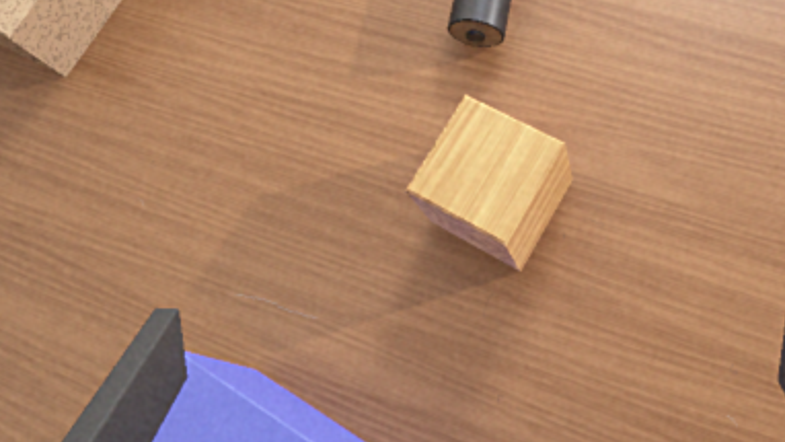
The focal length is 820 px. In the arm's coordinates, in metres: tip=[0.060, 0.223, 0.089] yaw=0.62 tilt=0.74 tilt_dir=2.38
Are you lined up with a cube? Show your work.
Cube: pixel (492, 181)
Where the gripper would land if lowered straight down: (539, 389)
Gap right in the picture ~ -0.007 m
Gap up in the picture ~ 0.048 m
Picture right, in the arm's axes = (cos(yaw), sin(yaw)) = (cos(0.62), sin(0.62)) = (0.814, 0.581)
Picture up, in the arm's axes = (-sin(yaw), cos(yaw)) = (-0.581, 0.814)
Move = gap right * picture right + gap up * picture up = -0.007 * (0.814, 0.581) + 0.048 * (-0.581, 0.814) = (-0.034, 0.035) m
New position = tip + move = (0.060, 0.223) + (-0.034, 0.035) = (0.026, 0.258) m
Length of the move = sqrt((-0.034)**2 + 0.035**2) = 0.049 m
Lined up (within 0.02 m)? 0.049 >= 0.02, so no
